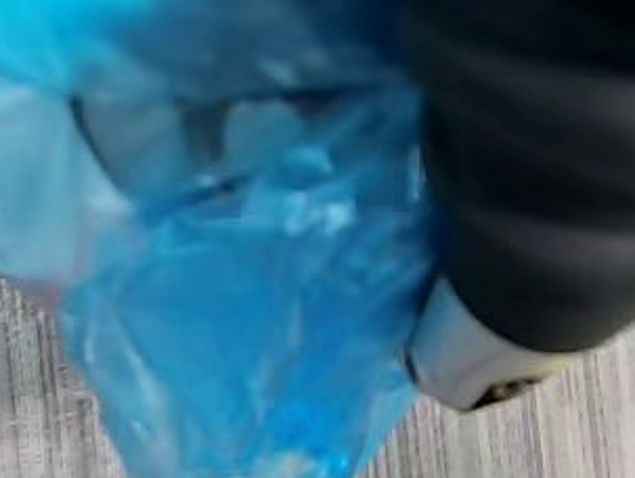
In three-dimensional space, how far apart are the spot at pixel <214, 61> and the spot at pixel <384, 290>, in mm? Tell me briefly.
approx 33 millimetres
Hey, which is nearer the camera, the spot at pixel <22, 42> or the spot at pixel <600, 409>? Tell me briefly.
The spot at pixel <22, 42>.
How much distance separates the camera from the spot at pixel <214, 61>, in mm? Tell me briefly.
70 millimetres or so.
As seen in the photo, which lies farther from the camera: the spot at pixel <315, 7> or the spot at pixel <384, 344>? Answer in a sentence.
That's the spot at pixel <384, 344>.
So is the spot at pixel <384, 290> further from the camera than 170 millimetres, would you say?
no
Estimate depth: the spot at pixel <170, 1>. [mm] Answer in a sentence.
It's about 66 millimetres away.
